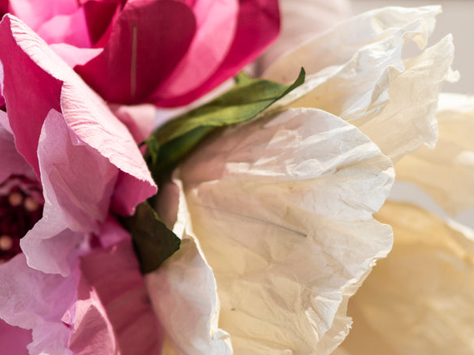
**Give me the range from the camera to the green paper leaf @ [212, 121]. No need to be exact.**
approx. 30 in

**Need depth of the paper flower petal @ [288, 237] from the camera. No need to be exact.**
approx. 27 in

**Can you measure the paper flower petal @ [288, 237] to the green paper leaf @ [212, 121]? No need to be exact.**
approx. 6 in

